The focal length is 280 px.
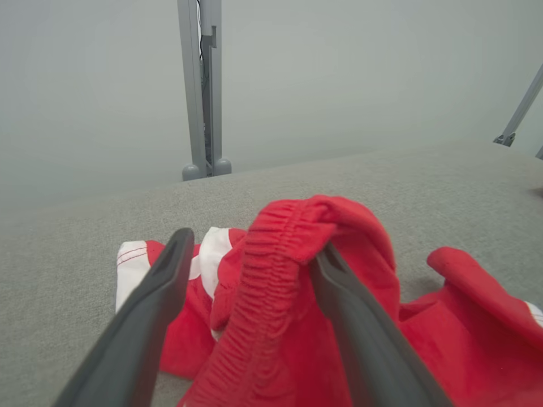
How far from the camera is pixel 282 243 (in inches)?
3.59

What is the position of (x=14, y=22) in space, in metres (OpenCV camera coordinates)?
(-0.374, -0.266, 0.373)

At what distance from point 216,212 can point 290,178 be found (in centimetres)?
11.5

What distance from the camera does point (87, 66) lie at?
0.443 m

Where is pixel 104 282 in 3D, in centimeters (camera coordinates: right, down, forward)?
(-12.4, 5.9, 19.8)

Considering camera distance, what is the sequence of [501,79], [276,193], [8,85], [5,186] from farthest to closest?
1. [501,79]
2. [5,186]
3. [8,85]
4. [276,193]

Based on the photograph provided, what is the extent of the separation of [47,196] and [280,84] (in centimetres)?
53.2

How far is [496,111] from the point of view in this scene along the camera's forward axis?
0.915 metres

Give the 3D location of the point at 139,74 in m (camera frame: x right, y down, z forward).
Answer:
(-0.232, -0.227, 0.480)

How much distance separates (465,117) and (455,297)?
917 mm

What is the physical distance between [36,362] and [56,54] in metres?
0.471

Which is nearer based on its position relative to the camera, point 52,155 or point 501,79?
point 52,155

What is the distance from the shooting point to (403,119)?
79.3 cm

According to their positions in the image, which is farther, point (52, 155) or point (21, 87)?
point (52, 155)

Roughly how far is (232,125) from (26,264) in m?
0.481

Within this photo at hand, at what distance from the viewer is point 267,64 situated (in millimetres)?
571

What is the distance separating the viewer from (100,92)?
47.1 cm

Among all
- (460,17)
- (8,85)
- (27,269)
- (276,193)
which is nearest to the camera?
(27,269)

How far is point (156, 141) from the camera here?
55.7 centimetres

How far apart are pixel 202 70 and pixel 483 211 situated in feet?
1.654

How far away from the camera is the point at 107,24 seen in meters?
0.423

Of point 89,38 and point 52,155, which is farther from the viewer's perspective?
point 52,155

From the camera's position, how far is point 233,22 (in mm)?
505
